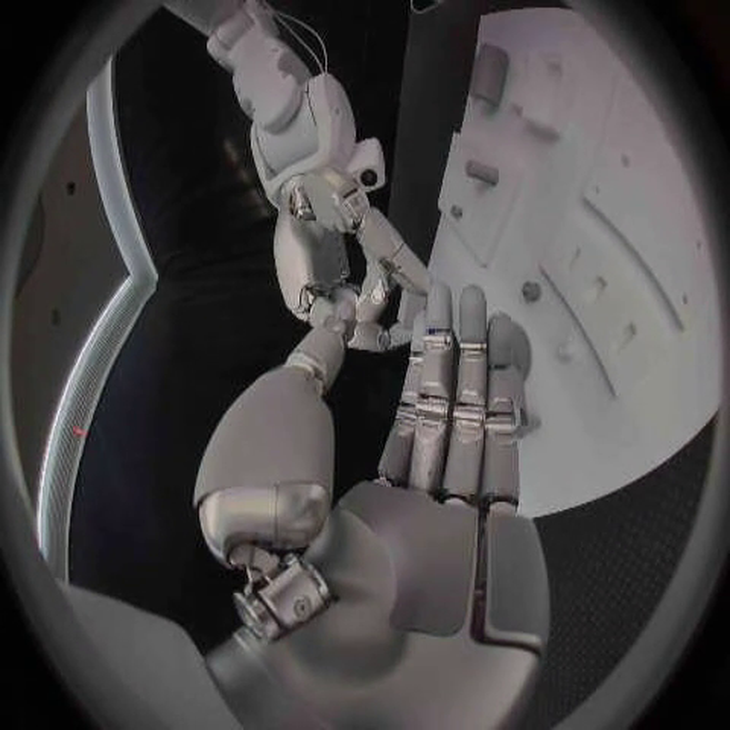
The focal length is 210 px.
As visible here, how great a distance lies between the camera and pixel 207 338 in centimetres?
77.1

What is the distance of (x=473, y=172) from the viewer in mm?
158

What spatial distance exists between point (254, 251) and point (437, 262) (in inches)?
44.51

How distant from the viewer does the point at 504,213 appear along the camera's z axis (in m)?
0.168

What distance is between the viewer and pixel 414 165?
37.4cm

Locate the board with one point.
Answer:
[639,228]

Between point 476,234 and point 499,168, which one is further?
point 476,234

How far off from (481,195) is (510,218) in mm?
46

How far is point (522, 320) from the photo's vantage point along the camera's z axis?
0.176 metres

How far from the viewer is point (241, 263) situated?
104.2 centimetres

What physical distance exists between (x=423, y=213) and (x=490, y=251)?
0.761ft

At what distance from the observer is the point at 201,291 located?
0.917 metres

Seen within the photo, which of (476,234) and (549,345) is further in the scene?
(476,234)

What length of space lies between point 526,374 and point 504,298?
7.4 centimetres

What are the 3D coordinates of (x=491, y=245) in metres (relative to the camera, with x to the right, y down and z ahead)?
(0.142, -0.111, 0.197)

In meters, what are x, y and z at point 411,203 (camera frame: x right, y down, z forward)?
(0.100, -0.311, 0.427)

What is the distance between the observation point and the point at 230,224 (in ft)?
2.924
